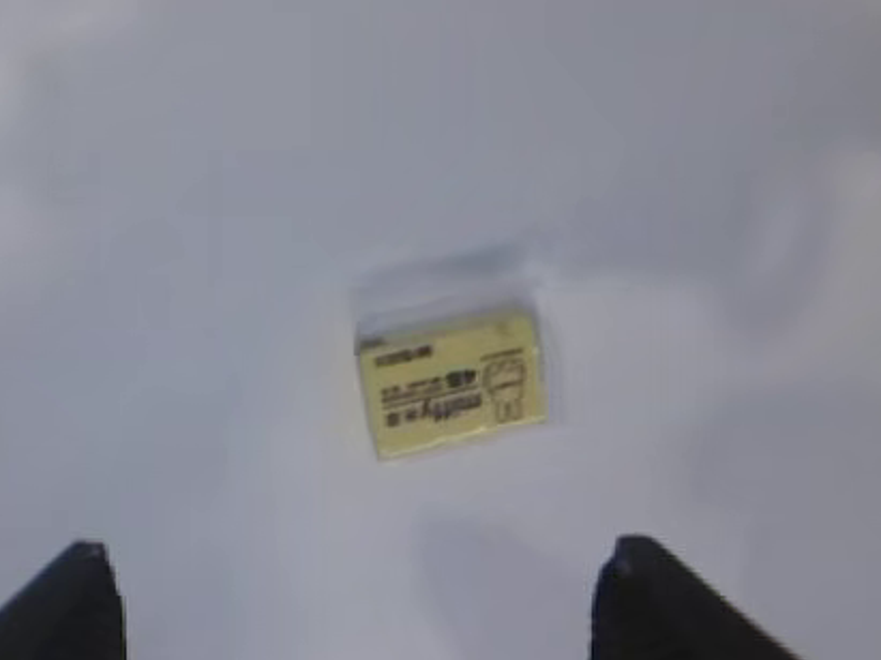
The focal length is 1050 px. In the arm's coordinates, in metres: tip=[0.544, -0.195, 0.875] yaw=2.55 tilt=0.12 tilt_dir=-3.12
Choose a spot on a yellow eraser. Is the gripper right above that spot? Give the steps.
Yellow eraser: pixel (451, 382)
Where the gripper would land: (303, 338)
Gap right in the picture ≈ 0.026 m
Gap up in the picture ≈ -0.006 m
Picture right, in the arm's axes = (cos(yaw), sin(yaw)) = (cos(2.55), sin(2.55)) = (-0.830, 0.558)
Picture up, in the arm's axes = (-sin(yaw), cos(yaw)) = (-0.558, -0.830)
Move = gap right × picture right + gap up × picture up = 0.026 × (-0.830, 0.558) + (-0.006) × (-0.558, -0.830) = (-0.018, 0.019) m
Target = tip + move = (0.544, -0.195) + (-0.018, 0.019) = (0.526, -0.176) m
Length of the move = √((-0.018)² + 0.019²) = 0.026 m
Lined up (within 0.02 m)? 0.026 ≥ 0.02, so no
